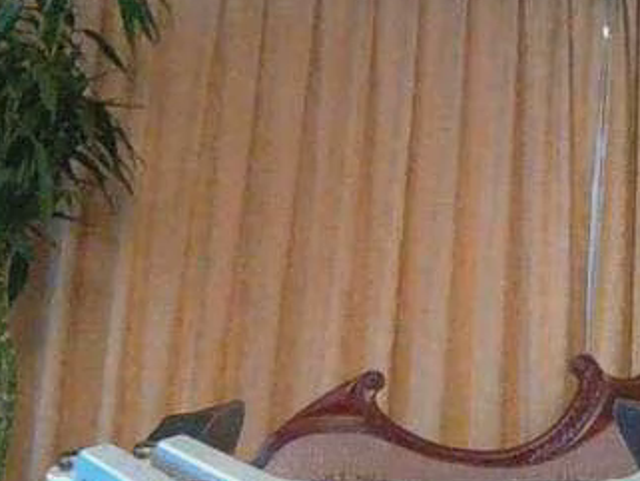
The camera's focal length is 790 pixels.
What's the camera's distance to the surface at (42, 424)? 2564 mm
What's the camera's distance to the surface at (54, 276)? 2619 mm
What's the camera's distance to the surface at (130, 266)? 2619 mm
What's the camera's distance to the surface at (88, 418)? 2574 mm
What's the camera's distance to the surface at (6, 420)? 2022 mm
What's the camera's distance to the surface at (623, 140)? 2563 mm
